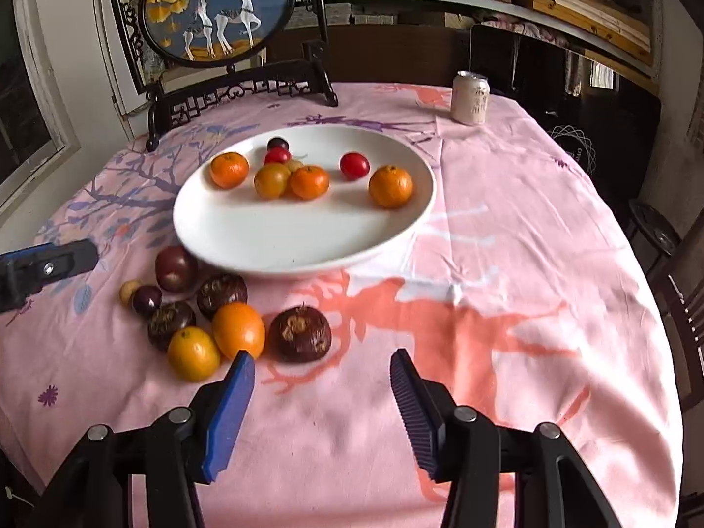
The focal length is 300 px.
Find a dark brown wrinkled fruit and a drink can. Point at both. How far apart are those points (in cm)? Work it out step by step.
Dark brown wrinkled fruit: at (299, 335), depth ≈ 18.4 cm
Drink can: at (471, 88), depth ≈ 37.3 cm
Offset across the image ≈ 42.5 cm
Depth offset = 37.3 - 18.4 = 18.9 cm
Total distance = sqrt(offset across the image^2 + depth offset^2) = sqrt(42.5^2 + 18.9^2) = 46.5 cm
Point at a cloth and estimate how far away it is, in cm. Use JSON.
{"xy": [518, 299], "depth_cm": 20.0}
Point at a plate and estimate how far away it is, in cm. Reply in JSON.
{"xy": [242, 232], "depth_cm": 27.2}
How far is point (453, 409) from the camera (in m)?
0.075
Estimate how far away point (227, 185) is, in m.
0.311
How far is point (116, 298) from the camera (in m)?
0.241
